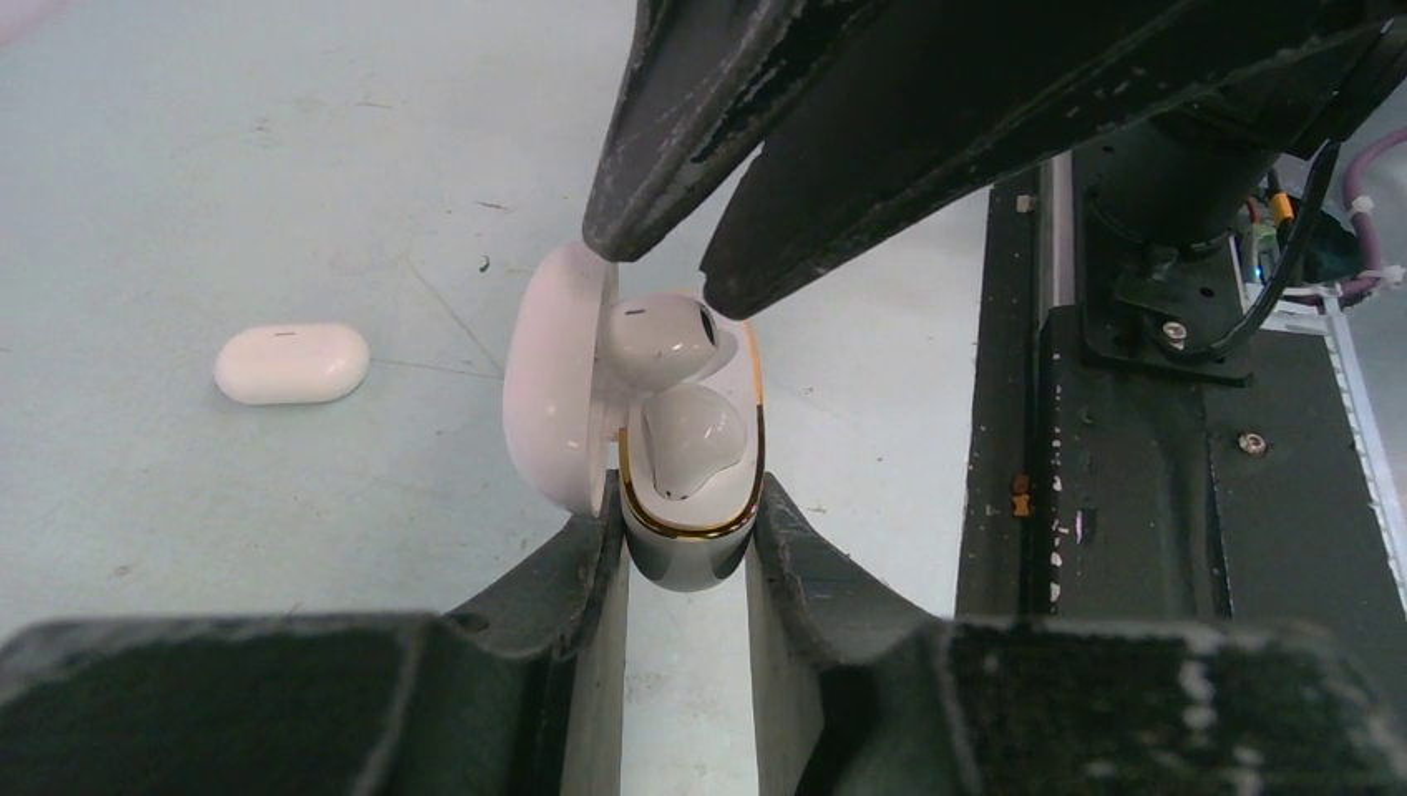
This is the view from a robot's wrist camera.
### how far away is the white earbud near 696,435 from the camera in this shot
About 106 mm.

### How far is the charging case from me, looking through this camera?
It's 97 mm away.

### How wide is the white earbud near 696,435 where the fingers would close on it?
I'd estimate 15 mm.

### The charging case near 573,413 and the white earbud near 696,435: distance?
About 19 mm, straight-line.

